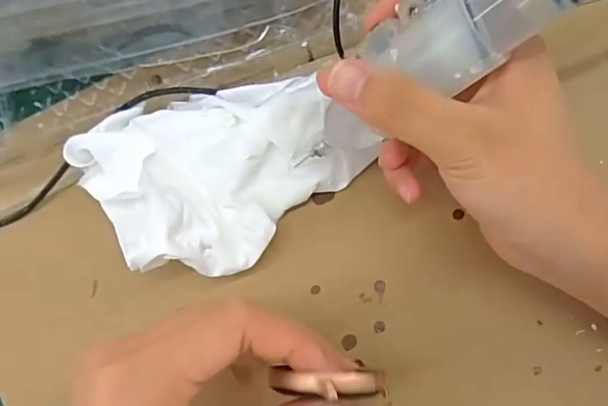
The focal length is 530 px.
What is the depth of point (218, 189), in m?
0.211
